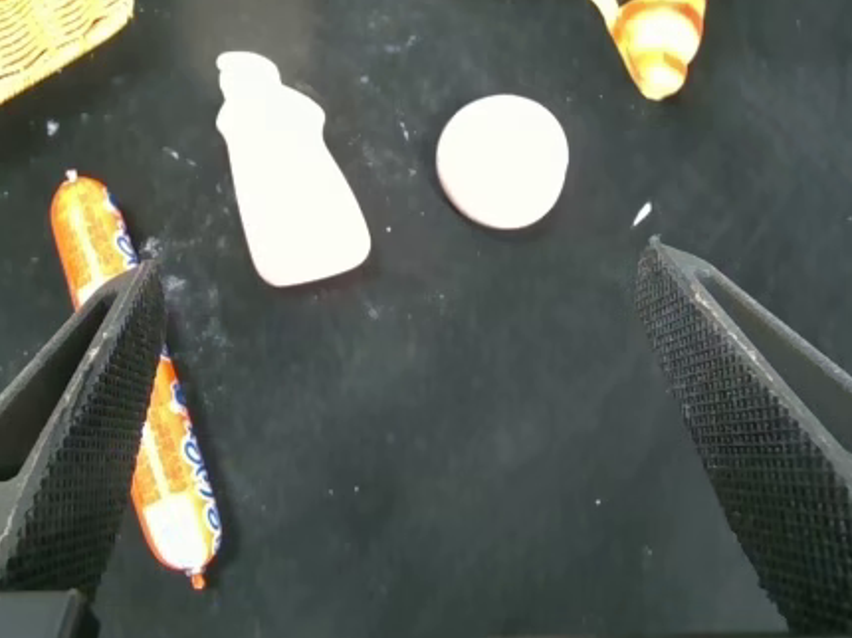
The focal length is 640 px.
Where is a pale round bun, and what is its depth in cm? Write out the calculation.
Position in the image: (504, 139)
Edge pixels: (502, 96), (502, 228)
Span in pixels = 228 - 96 = 132 px
Physical span ~ 6.8 cm
Depth = focal length * physical span / span in pixels = 640 * 6.8 / 132 = 33.0 cm
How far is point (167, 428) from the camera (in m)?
0.244
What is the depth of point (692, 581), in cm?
30.4
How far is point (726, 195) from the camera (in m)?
0.395
